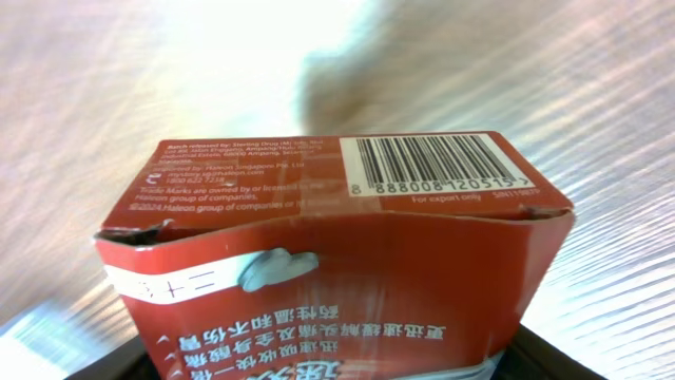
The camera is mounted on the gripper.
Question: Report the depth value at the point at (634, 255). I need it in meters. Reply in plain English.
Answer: From where the picture was taken, the point at (634, 255) is about 0.18m away.

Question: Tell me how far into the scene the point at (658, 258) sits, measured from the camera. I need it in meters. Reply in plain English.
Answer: The point at (658, 258) sits 0.18m from the camera.

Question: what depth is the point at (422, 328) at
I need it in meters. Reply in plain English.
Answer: Along the camera's viewing axis, the point at (422, 328) is 0.06m out.

